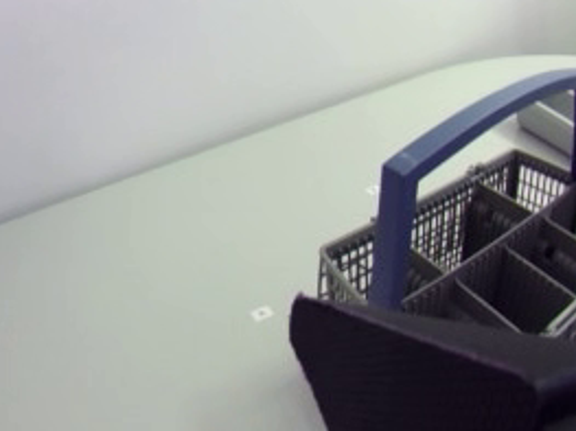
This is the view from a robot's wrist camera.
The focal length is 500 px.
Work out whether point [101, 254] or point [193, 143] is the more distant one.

Point [193, 143]

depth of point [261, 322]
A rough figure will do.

18 inches

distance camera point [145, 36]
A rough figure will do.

26 inches

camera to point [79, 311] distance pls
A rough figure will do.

19 inches

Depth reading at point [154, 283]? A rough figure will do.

20 inches

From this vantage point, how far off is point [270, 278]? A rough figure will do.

19 inches

